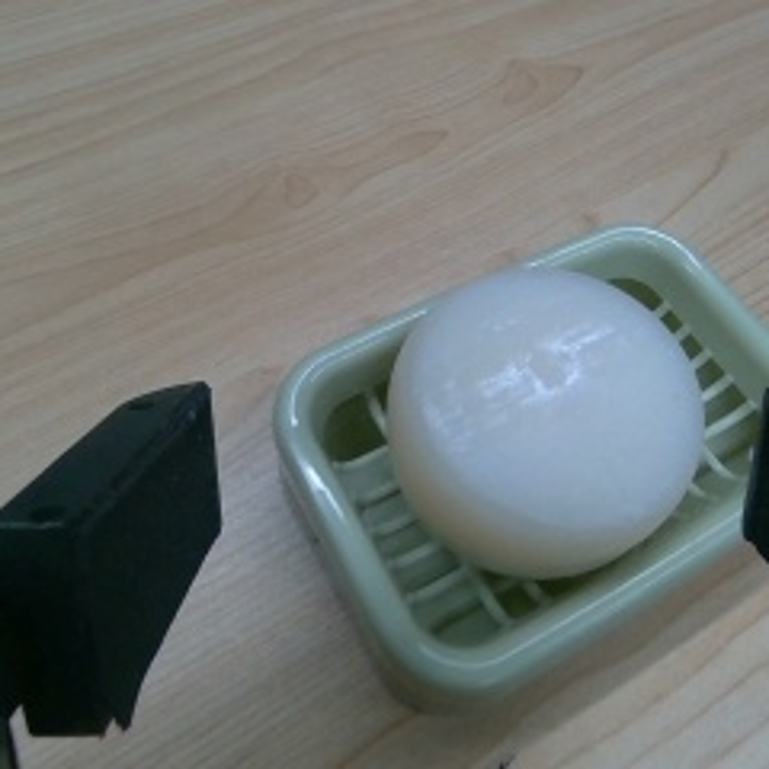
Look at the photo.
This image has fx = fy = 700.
<question>Teleop here, how wide is the soap so I can set the jaws?</question>
<answer>6.4 centimetres</answer>
<question>Can you tell how far the soap is from the camera?</question>
<answer>13.5 centimetres</answer>
